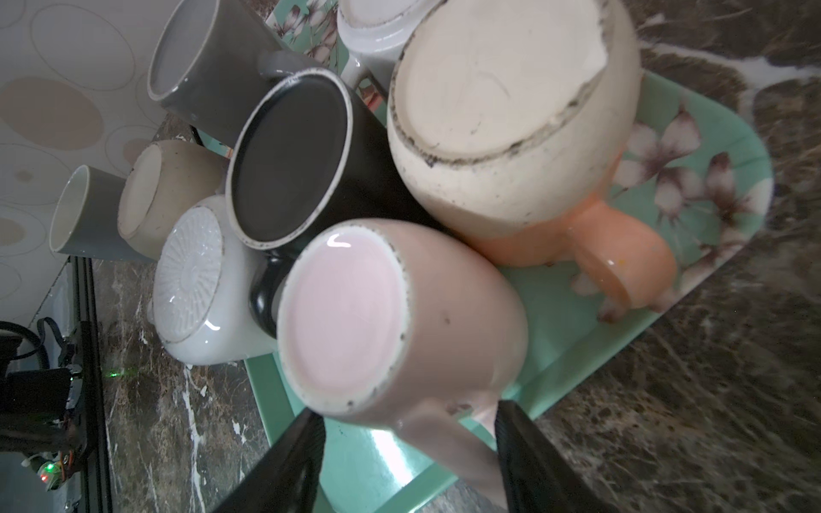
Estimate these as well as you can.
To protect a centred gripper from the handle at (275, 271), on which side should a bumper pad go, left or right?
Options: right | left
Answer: left
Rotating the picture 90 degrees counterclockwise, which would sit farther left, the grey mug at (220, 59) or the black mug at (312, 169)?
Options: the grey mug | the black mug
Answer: the grey mug
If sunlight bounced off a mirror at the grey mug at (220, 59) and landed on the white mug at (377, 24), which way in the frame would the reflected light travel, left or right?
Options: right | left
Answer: right
